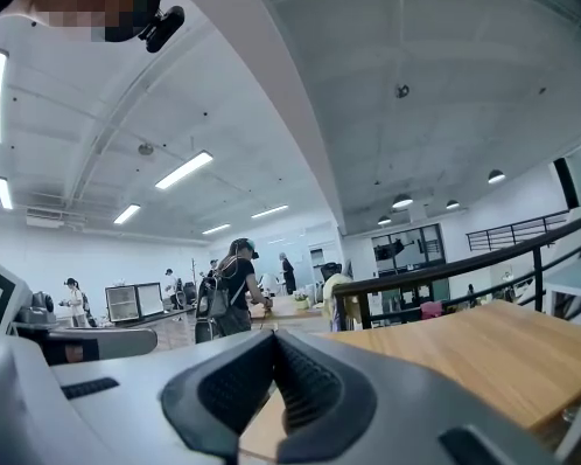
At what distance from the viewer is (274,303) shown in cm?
205.8

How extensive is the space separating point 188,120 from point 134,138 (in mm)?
1018

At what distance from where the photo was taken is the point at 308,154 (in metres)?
1.564

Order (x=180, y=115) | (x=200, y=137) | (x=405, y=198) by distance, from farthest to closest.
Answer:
(x=405, y=198) > (x=200, y=137) > (x=180, y=115)

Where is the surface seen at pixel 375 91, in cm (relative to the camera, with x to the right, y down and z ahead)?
(135.6, -220.6, 223.8)

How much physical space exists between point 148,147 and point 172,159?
1521 mm

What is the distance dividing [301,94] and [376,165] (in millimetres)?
4078

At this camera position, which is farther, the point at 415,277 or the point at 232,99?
the point at 232,99

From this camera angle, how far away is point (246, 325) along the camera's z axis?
118.7cm

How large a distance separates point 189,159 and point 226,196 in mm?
2894

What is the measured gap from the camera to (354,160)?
13.209 feet

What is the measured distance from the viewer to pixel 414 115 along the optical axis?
2.690 meters

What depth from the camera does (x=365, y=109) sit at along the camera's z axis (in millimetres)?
2583

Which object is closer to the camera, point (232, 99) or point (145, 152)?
point (145, 152)

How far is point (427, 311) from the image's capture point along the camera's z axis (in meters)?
0.827

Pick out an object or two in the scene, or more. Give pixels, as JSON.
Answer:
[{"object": "desk", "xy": [480, 360]}]

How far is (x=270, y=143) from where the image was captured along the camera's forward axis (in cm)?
332.7

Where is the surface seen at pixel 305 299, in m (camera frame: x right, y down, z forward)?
(0.143, 0.627, 1.572)
